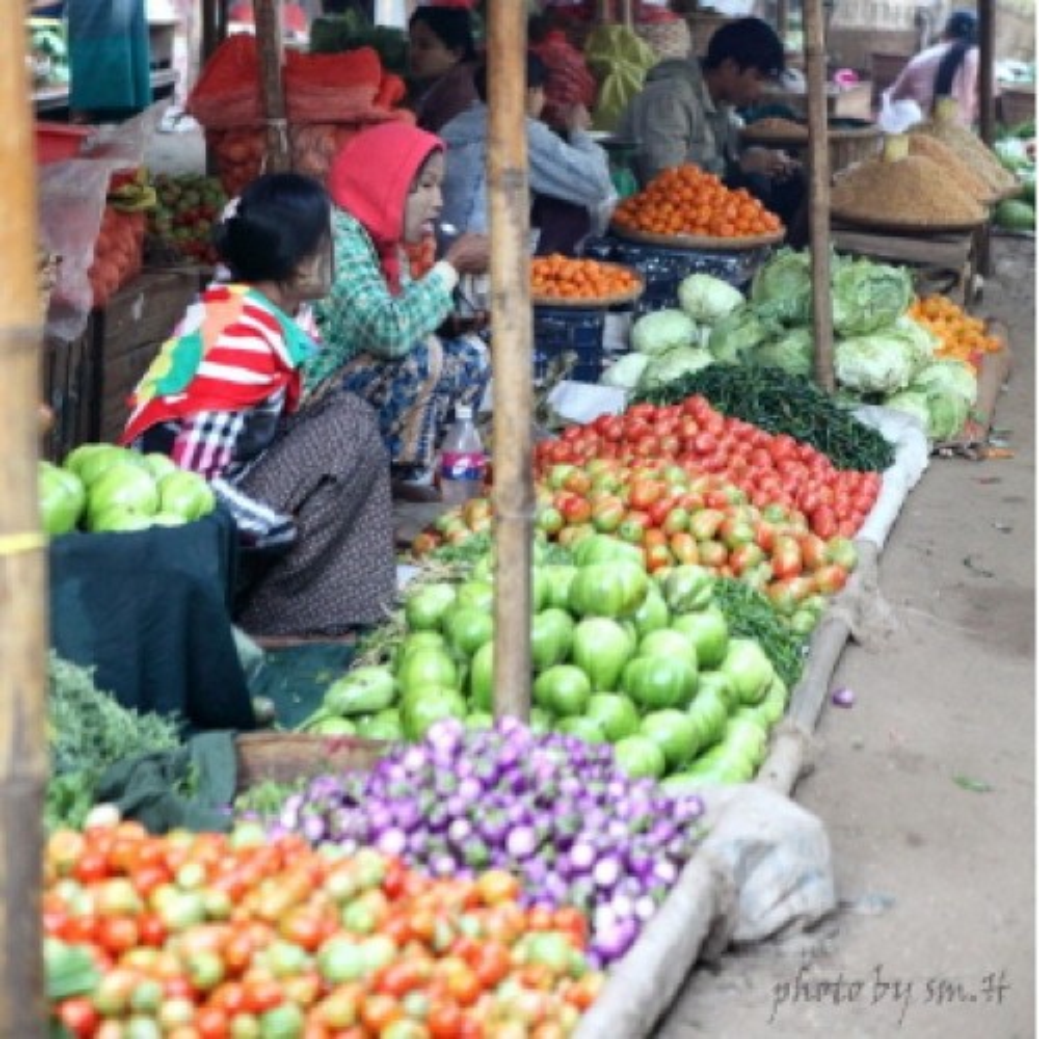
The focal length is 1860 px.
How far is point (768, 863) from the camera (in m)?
3.47
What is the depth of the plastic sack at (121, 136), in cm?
585.2
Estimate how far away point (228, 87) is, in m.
6.88
